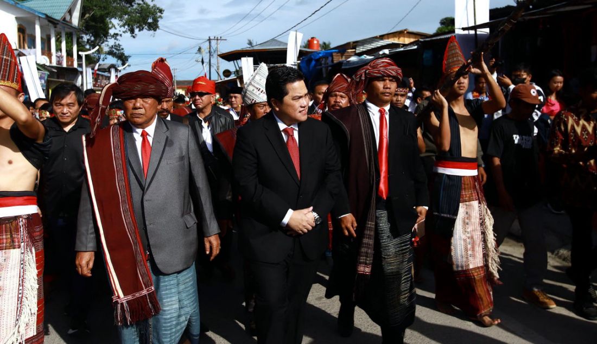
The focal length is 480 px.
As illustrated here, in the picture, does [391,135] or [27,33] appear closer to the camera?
[391,135]

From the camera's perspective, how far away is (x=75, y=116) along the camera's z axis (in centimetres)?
444

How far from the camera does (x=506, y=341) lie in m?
3.78

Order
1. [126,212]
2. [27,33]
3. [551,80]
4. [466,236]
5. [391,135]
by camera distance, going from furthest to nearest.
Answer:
[27,33] → [551,80] → [466,236] → [391,135] → [126,212]

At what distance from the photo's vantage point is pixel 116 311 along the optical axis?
2.88 m

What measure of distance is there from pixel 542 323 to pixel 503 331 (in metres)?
0.42

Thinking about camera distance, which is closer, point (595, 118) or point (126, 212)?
point (126, 212)

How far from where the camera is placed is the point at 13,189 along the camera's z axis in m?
3.11

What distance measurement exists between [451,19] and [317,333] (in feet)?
113

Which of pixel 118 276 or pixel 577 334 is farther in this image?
pixel 577 334

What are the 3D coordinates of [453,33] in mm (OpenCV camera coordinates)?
(3333, -2972, 10227)

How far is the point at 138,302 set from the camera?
2.88 metres

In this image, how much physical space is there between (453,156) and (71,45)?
1608 inches

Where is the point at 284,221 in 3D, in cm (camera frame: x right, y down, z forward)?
(-9, 30, 287)

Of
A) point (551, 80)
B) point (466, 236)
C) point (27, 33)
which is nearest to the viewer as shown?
point (466, 236)

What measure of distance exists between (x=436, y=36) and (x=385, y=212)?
9.08 meters

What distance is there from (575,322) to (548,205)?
12.7 feet

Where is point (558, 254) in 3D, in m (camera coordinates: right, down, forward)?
(3.17, 1.01, 5.81)

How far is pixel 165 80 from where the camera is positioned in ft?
10.7

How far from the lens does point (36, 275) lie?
3168 mm

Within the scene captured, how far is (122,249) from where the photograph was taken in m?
2.87

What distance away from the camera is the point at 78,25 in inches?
1446

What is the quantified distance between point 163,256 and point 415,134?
6.56 feet
